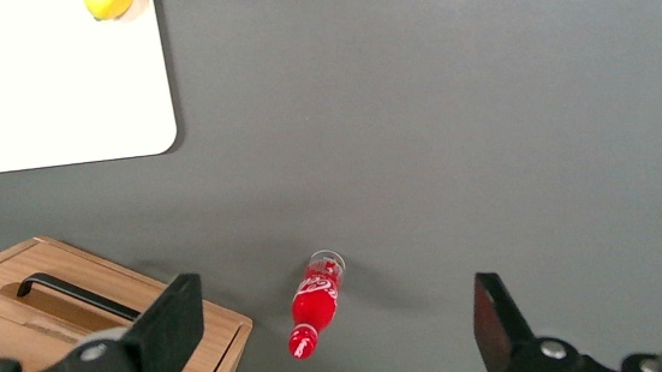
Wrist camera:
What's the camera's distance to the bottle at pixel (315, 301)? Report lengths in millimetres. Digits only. 545
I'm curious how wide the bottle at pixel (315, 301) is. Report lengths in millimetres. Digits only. 50
